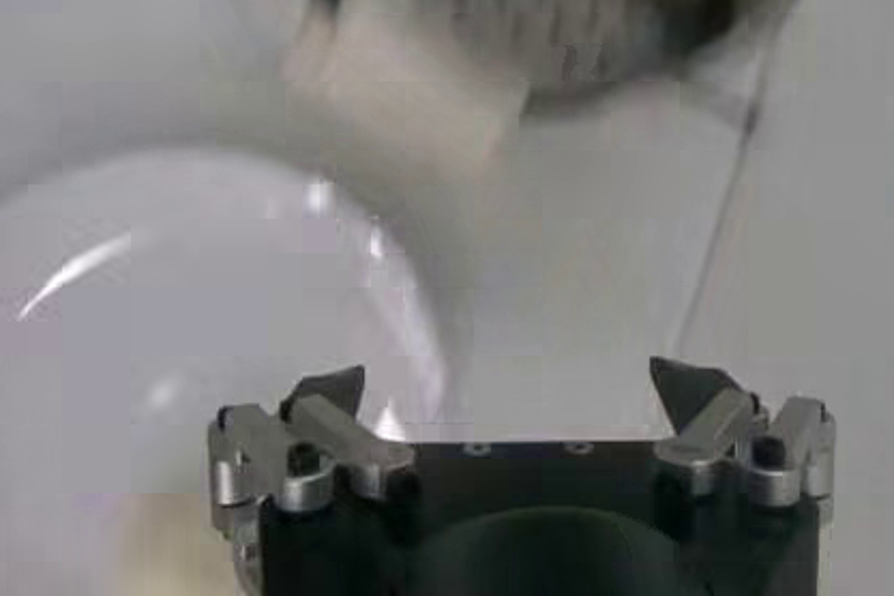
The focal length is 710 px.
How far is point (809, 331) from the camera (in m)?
0.496
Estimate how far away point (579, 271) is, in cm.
53.9
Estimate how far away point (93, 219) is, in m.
0.389
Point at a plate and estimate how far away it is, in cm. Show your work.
Pixel: (181, 279)
Edge pixels: (11, 202), (171, 493)
Size in the image = sqrt((171 - 11)^2 + (493 - 202)^2) = 332 px
Actual size ≈ 18.8 cm
Depth = focal length * actual size / size in the image = 710 * 18.8 / 332 = 40.2 cm
